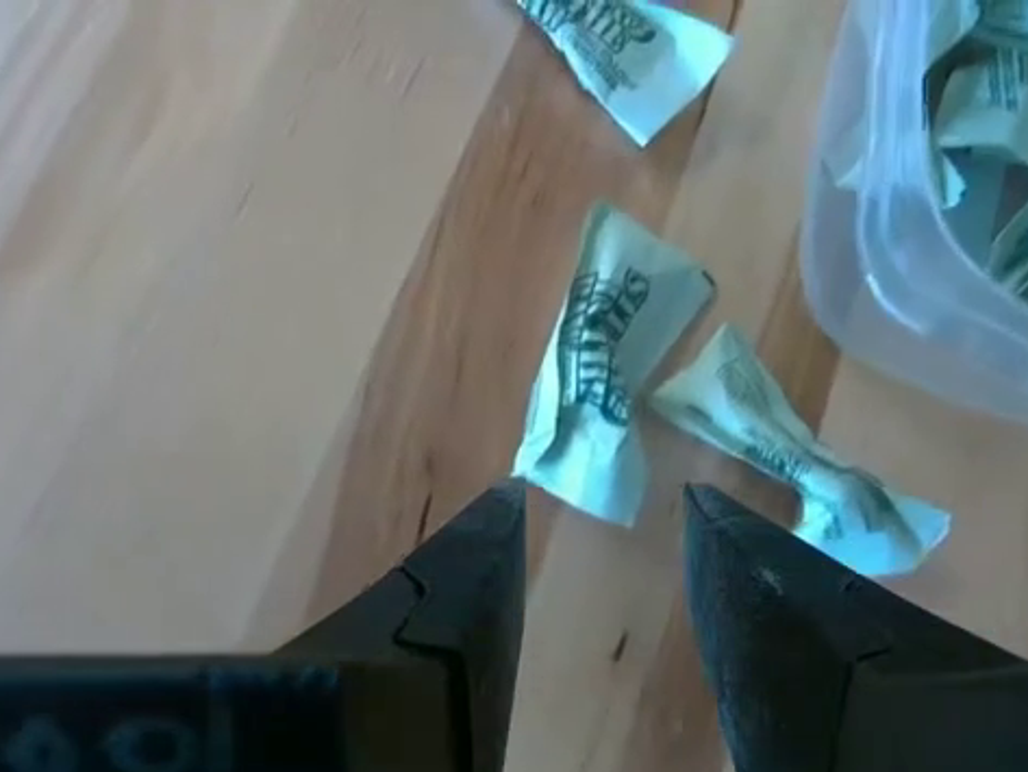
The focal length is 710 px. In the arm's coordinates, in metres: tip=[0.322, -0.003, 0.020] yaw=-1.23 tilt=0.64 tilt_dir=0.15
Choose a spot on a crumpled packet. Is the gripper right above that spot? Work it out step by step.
Crumpled packet: pixel (600, 357)
Going straight down, the gripper lands at: (586, 534)
Gap right in the picture ~ 0.000 m
Gap up in the picture ~ 0.031 m
Picture right, in the arm's axes = (cos(yaw), sin(yaw)) = (cos(-1.23), sin(-1.23)) = (0.334, -0.942)
Picture up, in the arm's axes = (-sin(yaw), cos(yaw)) = (0.942, 0.334)
Move = gap right * picture right + gap up * picture up = 0.000 * (0.334, -0.942) + 0.031 * (0.942, 0.334) = (0.029, 0.010) m
Goal = tip + move = (0.322, -0.003) + (0.029, 0.010) = (0.351, 0.007) m
Distance to move = sqrt(0.029**2 + 0.010**2) = 0.031 m
Lined up (within 0.02 m)? 0.031 >= 0.02, so no
